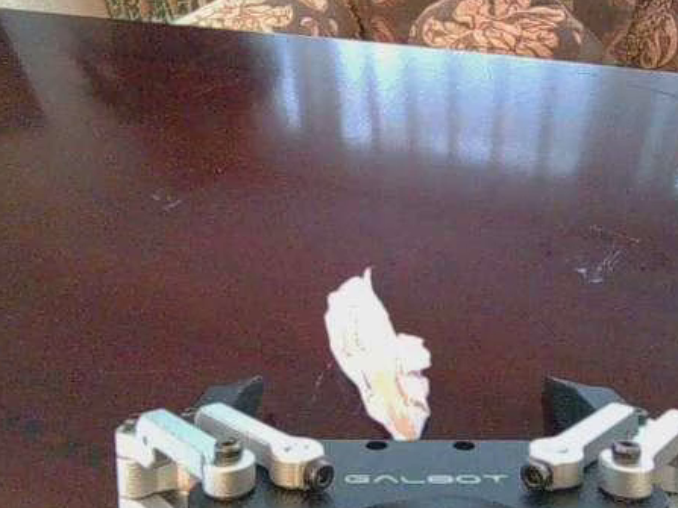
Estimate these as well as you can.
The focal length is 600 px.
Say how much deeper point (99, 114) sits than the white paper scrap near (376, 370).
20.4 cm.

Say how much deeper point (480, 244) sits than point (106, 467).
7.3 cm.

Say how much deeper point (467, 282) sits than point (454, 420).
5.0 cm.

